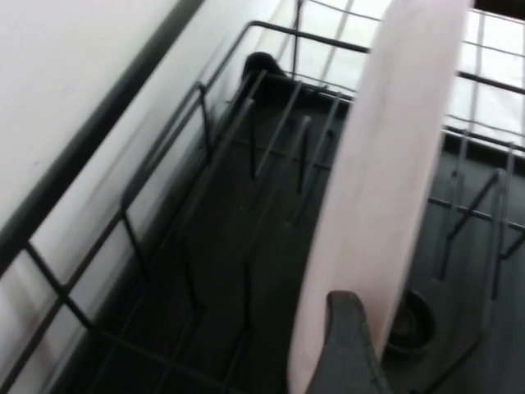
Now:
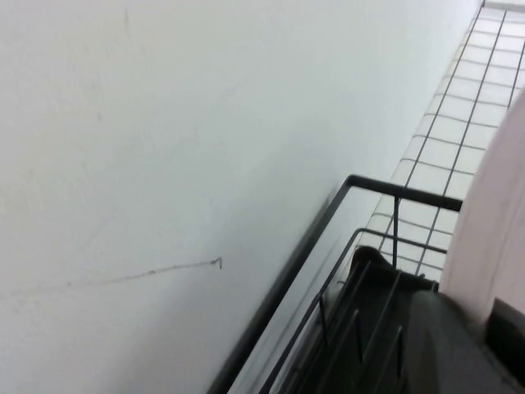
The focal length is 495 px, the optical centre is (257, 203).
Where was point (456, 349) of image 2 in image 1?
on the gripper
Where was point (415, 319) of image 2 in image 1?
on the gripper
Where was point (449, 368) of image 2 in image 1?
on the gripper
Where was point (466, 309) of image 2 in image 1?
on the gripper
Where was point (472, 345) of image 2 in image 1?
on the gripper
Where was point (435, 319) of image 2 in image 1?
on the gripper
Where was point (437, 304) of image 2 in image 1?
on the gripper
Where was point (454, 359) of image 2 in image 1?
on the gripper
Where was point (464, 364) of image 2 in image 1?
on the gripper
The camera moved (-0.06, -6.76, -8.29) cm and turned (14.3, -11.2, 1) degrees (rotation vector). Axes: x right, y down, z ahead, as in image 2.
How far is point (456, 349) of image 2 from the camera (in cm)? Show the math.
In image 1: it moves with the camera, so can't triangulate
Depth by eye ≈ 8.7 cm
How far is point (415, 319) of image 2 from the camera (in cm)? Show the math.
In image 1: it moves with the camera, so can't triangulate
Depth by eye ≈ 10.1 cm
